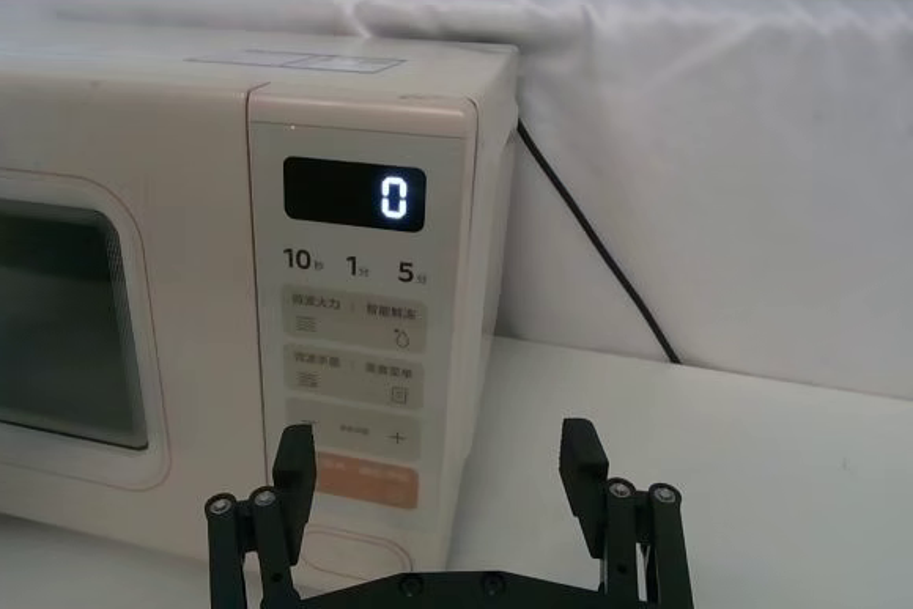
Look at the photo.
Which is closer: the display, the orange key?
display
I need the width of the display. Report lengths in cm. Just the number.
2.3
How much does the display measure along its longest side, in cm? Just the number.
5.2
